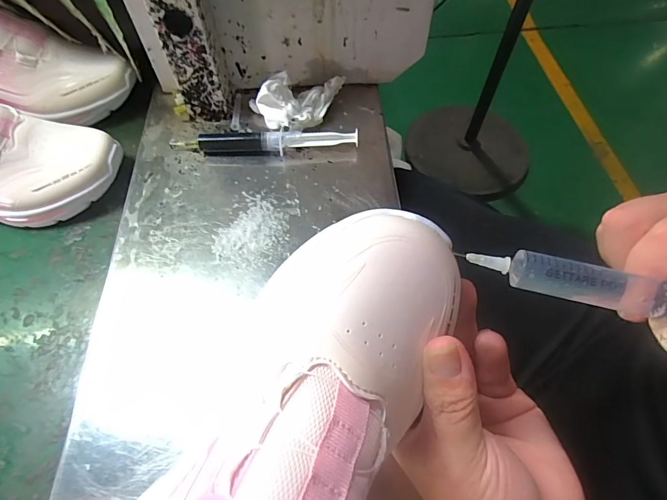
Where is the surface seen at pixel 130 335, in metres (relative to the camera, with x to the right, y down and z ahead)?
(-0.148, 0.062, 0.286)

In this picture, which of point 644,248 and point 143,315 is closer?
point 644,248

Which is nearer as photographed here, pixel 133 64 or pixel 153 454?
pixel 153 454

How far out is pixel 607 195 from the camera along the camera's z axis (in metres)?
1.160

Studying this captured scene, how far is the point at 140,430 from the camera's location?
250 mm

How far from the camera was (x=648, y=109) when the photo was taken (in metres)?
1.866

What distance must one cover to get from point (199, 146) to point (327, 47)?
154 mm

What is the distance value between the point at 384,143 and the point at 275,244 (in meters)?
0.148

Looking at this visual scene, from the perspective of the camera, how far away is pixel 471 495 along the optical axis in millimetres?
161

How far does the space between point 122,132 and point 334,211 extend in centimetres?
25.2

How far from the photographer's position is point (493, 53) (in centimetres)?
157.0

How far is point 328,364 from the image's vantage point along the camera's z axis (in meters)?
0.140

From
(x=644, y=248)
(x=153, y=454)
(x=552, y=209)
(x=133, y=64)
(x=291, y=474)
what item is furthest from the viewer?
(x=552, y=209)

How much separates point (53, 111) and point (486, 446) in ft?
1.537

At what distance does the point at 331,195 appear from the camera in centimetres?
34.2

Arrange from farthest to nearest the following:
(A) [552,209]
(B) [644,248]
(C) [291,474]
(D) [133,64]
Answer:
(A) [552,209] → (D) [133,64] → (B) [644,248] → (C) [291,474]

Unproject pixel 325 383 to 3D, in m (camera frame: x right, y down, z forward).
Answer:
(-0.003, 0.046, 0.137)

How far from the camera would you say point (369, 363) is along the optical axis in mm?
147

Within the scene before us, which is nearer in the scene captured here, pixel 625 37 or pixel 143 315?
pixel 143 315

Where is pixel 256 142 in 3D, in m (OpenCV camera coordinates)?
(-0.070, -0.098, 0.359)

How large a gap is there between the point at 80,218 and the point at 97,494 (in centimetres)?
23.6

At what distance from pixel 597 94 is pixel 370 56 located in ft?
6.429

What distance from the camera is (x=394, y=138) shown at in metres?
1.005
